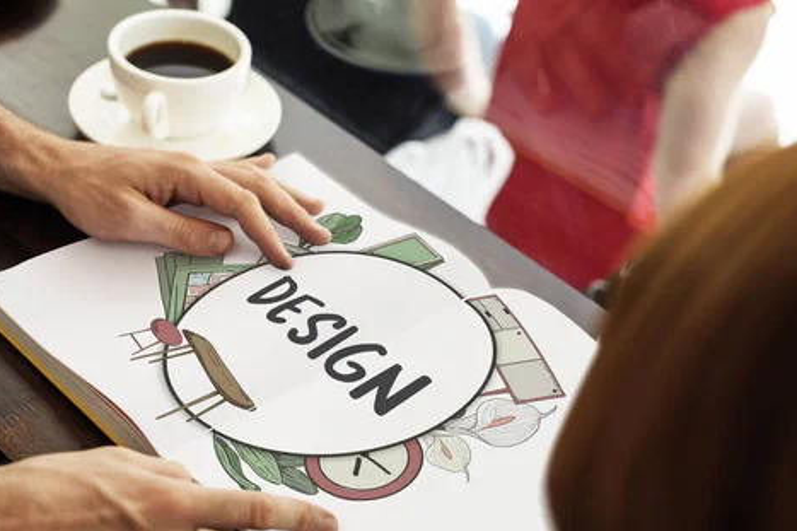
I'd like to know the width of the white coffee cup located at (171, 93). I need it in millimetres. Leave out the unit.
95

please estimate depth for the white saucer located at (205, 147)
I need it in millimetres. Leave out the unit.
1123

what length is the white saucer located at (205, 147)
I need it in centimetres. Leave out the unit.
14.7

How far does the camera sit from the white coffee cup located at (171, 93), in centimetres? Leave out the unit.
109.6

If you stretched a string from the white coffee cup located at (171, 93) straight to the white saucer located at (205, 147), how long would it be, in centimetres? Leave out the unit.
4.8

